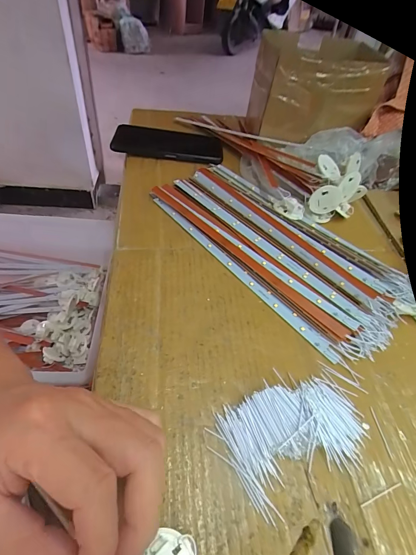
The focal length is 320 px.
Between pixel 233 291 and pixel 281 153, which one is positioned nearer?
pixel 233 291

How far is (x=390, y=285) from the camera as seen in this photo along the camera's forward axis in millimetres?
330

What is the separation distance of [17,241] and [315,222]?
0.70m

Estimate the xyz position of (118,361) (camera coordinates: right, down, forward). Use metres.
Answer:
(-0.072, 0.068, 0.256)

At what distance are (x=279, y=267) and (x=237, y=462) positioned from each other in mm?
187

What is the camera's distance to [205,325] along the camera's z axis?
29.0 centimetres

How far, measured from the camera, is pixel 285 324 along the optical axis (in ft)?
0.99

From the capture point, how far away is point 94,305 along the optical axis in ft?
2.01

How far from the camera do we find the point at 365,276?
0.34 metres

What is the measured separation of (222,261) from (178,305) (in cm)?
7.8

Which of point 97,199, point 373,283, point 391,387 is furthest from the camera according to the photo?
point 97,199

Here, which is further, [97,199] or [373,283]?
[97,199]

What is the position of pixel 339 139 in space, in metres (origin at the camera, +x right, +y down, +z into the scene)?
(0.203, -0.213, 0.491)

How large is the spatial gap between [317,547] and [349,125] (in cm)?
54.9

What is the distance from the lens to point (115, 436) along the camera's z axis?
6.27 inches

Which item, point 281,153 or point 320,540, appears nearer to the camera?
point 320,540

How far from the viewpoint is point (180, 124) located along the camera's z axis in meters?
0.57

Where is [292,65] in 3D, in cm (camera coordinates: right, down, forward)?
(11.6, -29.1, 43.5)

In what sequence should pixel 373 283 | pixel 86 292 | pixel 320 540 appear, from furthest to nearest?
1. pixel 86 292
2. pixel 373 283
3. pixel 320 540

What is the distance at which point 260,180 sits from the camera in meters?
0.46

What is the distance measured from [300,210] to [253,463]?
288 millimetres

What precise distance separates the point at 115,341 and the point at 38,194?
1564 mm

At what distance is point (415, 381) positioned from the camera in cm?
27.9
